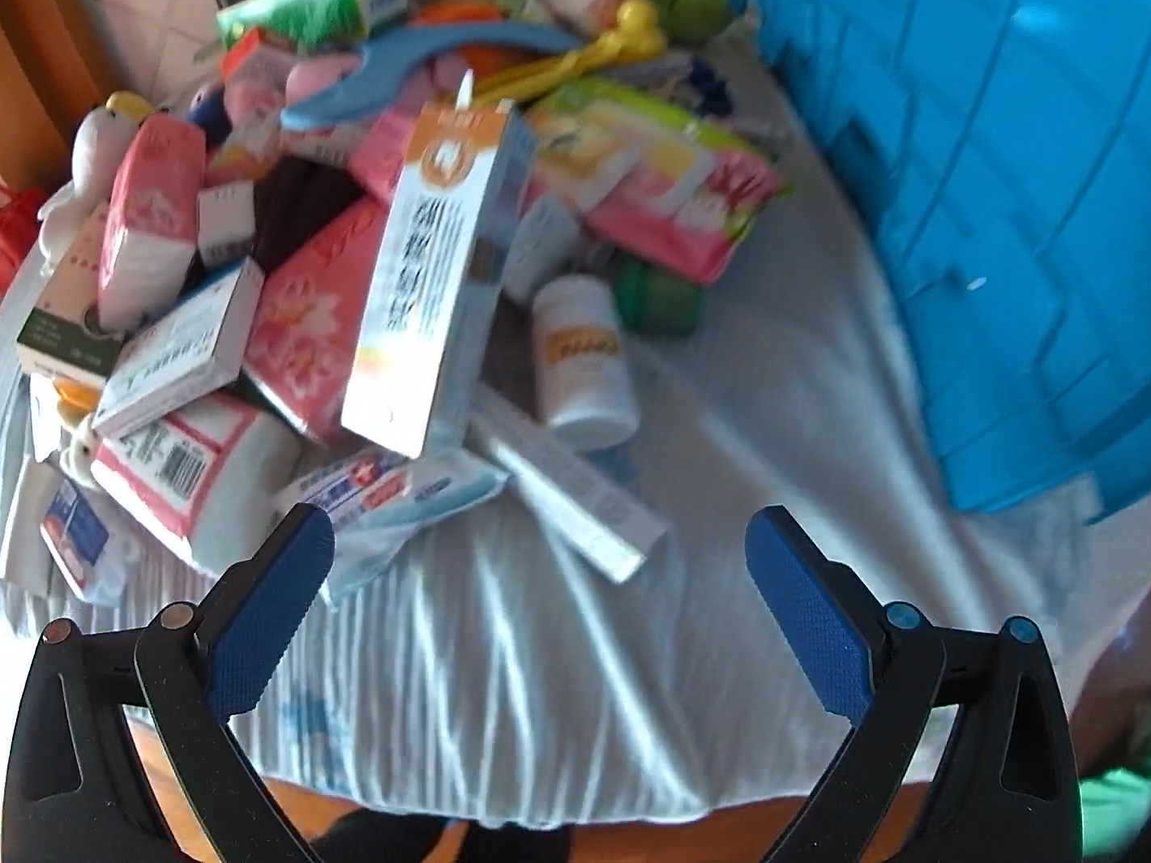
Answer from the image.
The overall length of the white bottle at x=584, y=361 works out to 9 cm.
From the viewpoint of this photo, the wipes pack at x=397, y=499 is 20 cm away.
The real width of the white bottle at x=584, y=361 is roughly 4 cm.
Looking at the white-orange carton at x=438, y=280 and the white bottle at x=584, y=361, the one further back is the white bottle.
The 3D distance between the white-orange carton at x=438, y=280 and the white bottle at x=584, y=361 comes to 7 cm.
